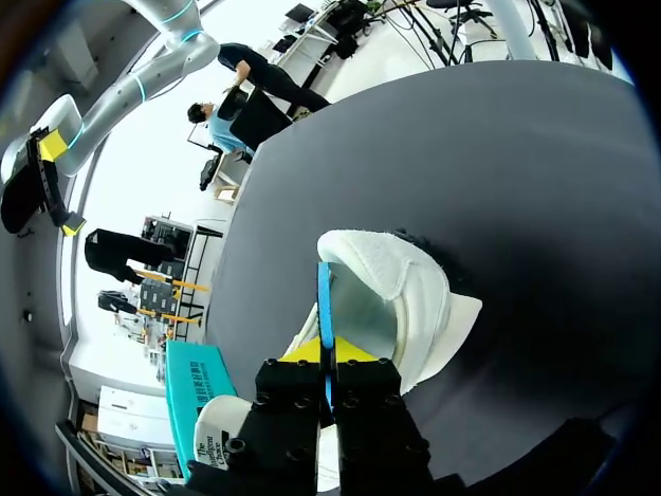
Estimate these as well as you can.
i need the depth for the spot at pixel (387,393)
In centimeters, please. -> 6.7 cm
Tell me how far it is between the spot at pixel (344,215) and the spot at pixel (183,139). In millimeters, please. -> 2996 mm
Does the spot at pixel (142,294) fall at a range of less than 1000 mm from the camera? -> nope
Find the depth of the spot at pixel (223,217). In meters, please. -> 2.762 m
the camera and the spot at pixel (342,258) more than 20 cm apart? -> nope
